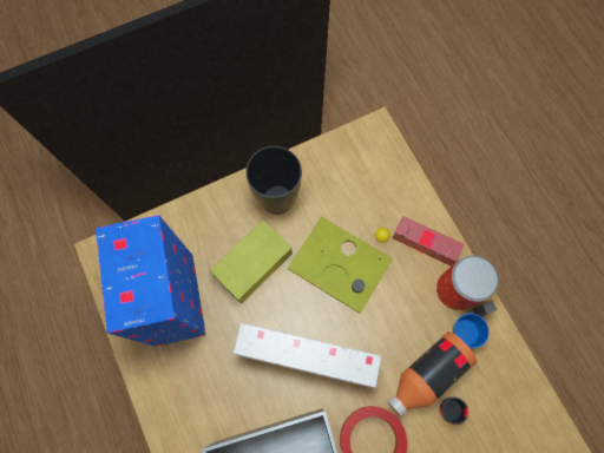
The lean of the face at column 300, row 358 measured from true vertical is 90°.
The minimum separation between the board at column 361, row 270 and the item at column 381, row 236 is 0.5 inches.
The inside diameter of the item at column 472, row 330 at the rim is 2.1 inches.
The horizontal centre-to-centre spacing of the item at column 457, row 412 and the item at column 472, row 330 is 5.2 inches.
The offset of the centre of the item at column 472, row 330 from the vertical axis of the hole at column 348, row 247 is 9.8 inches.
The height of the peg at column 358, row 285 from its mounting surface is 0.7 inches.
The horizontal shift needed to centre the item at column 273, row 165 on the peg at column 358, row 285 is 8.6 inches.
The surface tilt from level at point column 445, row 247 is 1°.
